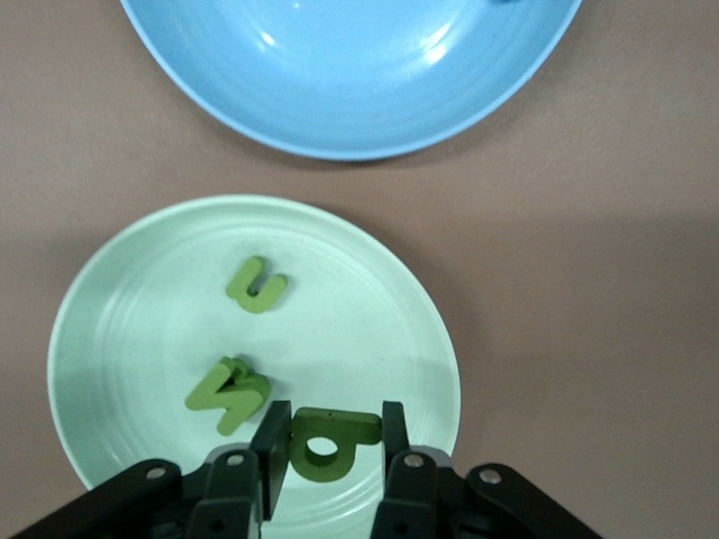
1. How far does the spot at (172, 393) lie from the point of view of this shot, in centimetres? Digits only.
23.1
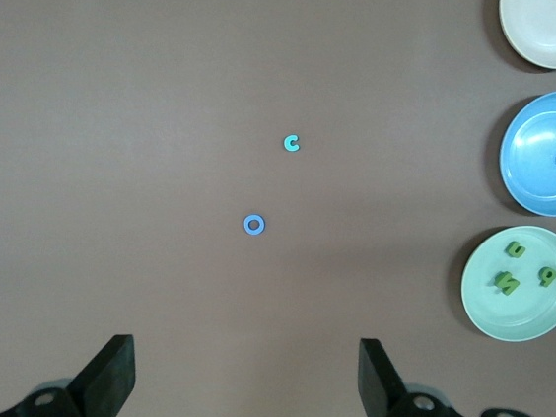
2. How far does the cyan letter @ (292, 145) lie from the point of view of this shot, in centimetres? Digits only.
60.9
